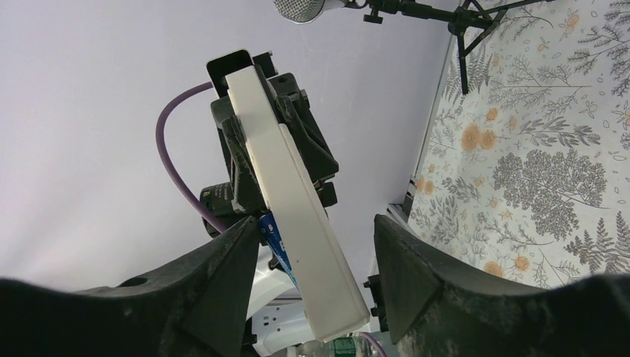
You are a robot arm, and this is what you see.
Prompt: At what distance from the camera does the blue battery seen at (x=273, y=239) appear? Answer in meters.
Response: Roughly 0.149 meters from the viewpoint.

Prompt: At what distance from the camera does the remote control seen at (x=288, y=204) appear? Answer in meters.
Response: Roughly 0.141 meters from the viewpoint.

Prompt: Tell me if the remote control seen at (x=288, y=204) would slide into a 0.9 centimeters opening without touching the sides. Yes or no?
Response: no

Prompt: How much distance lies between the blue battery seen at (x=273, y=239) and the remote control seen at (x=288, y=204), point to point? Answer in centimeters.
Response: 2.0 centimeters or so.

